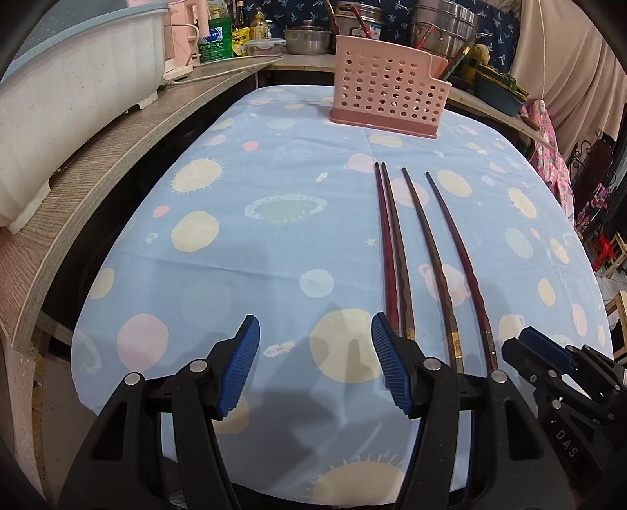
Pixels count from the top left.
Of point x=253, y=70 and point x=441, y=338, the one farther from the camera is point x=253, y=70.
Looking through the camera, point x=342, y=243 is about 7.7 inches away.
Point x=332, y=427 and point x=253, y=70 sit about 23.9 inches from each other.
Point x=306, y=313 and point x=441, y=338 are 3.9 inches apart.
